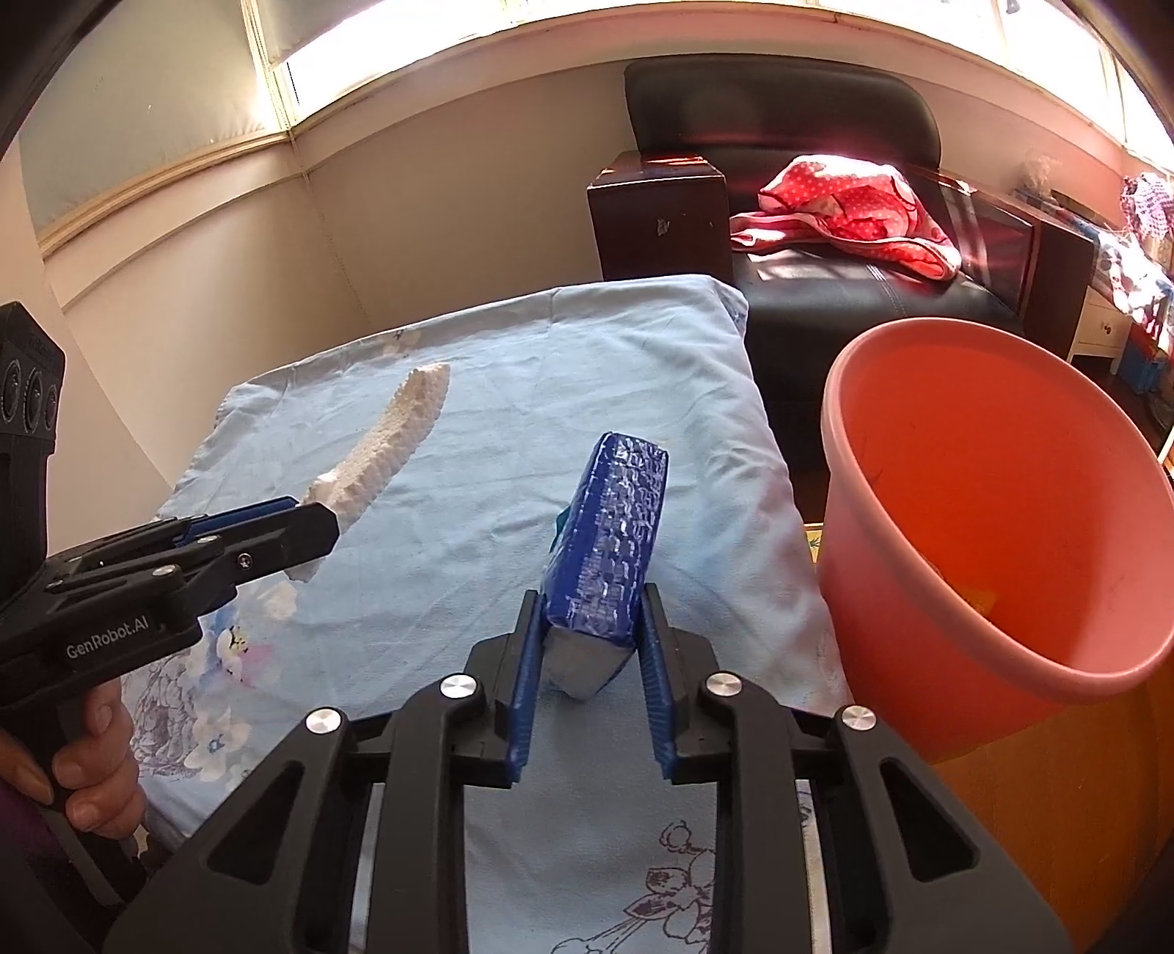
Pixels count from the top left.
Q1. Jaw opening for the blue tissue pack located at (601,555)?
A1. 25 millimetres.

Q2. How long is it, the blue tissue pack located at (601,555)?
A2. 86 millimetres.

Q3. At what distance from the camera does the blue tissue pack located at (601,555) appear?
A3. 118 millimetres.

